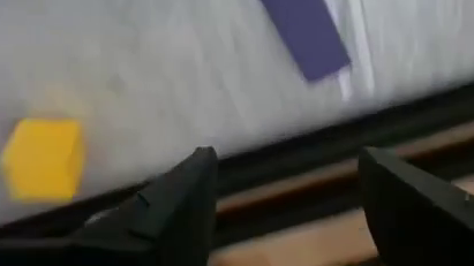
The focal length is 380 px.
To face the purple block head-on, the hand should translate 1.1 centimeters right and 3.9 centimeters up.
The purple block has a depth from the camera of 16.9 centimeters.
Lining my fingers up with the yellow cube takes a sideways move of 10.9 centimeters left.
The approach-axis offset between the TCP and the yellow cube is 6.5 centimeters.
